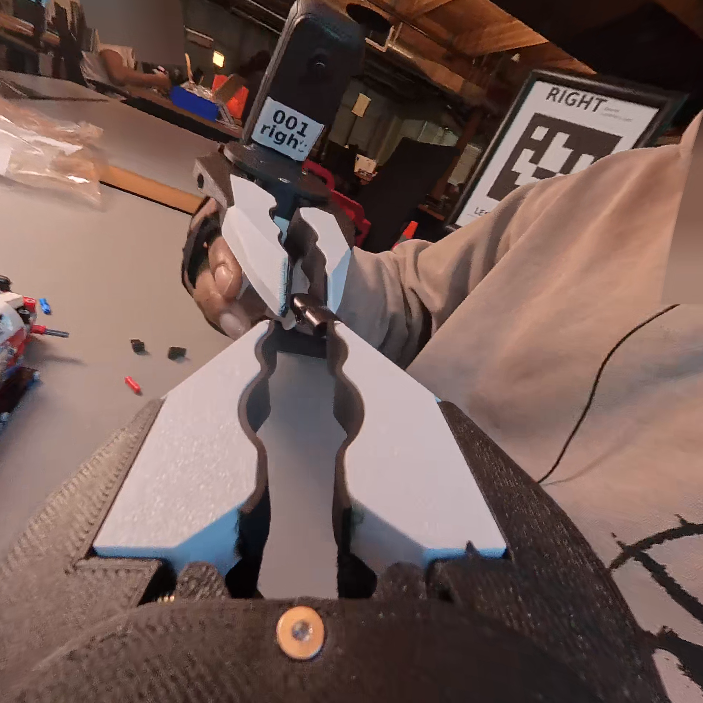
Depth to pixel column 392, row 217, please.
1291 mm
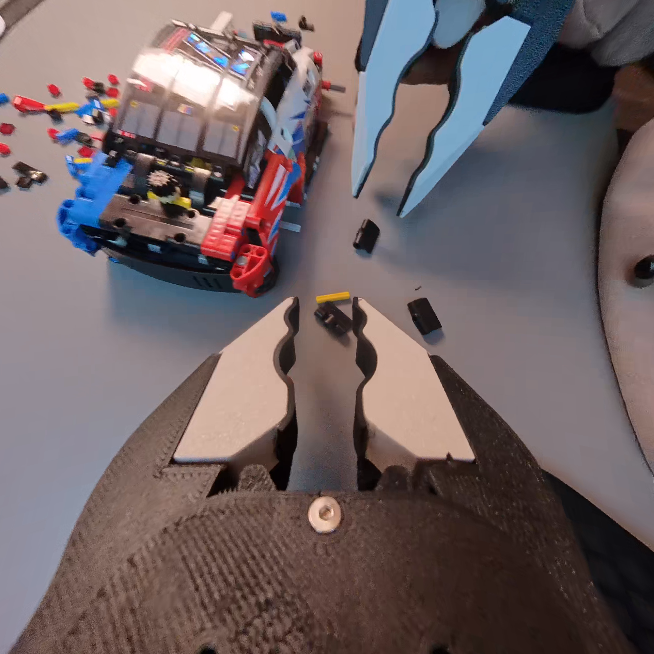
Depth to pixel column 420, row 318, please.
186 mm
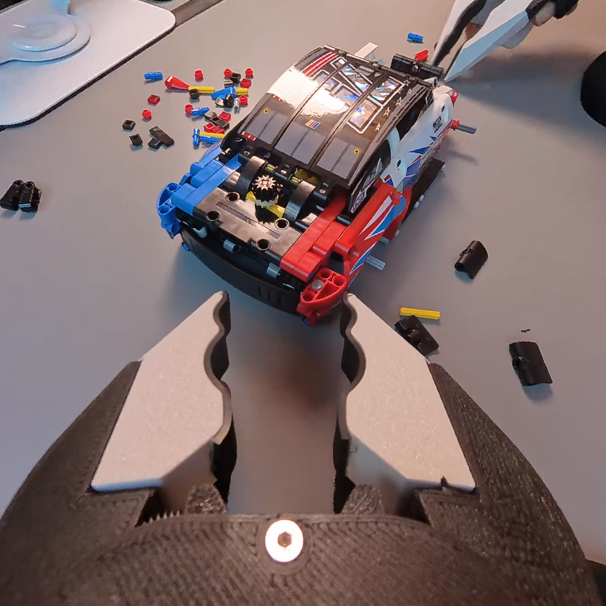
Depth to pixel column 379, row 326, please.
111 mm
